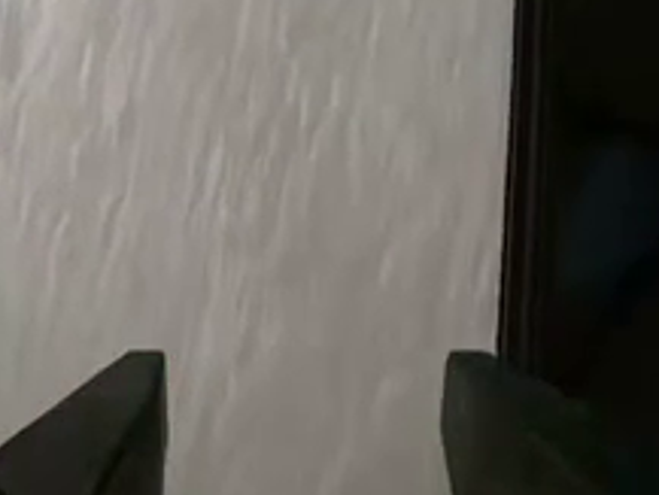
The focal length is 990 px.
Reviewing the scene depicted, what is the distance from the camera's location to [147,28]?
0.239m

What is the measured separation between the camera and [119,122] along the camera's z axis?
0.233m

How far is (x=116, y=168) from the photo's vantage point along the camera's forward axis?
23.2 centimetres

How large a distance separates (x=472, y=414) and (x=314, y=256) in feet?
0.552

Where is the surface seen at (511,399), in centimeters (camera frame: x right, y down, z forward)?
(1.6, 1.4, 9.3)

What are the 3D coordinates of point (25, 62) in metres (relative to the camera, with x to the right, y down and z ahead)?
(-0.071, -0.043, 0.220)

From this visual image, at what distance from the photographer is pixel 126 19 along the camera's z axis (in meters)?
0.236

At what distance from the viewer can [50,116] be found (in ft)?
0.731

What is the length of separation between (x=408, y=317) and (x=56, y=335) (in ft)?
0.335

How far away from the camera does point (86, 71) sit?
0.752ft

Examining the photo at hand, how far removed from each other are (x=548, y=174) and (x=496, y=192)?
2.1 cm

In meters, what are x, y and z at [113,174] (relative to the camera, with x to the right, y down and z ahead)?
(-0.052, -0.018, 0.231)

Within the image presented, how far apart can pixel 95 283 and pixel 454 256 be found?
110mm

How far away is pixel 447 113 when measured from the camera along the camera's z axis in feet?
0.961

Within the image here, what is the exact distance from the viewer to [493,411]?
92 millimetres

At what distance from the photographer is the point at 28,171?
0.219m

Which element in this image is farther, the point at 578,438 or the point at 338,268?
the point at 338,268

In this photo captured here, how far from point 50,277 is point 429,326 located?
11.2cm

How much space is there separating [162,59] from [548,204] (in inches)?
5.24
